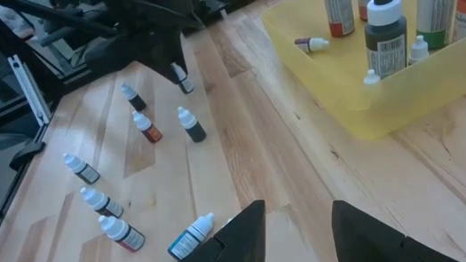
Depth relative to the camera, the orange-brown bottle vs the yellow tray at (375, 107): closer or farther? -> farther
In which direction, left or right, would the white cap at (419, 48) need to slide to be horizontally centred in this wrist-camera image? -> left
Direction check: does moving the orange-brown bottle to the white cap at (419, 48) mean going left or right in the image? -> right
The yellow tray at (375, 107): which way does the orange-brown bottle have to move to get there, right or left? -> right
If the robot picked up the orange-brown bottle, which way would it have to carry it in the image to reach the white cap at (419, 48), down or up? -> up
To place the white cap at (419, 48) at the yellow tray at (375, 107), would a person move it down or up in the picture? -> down
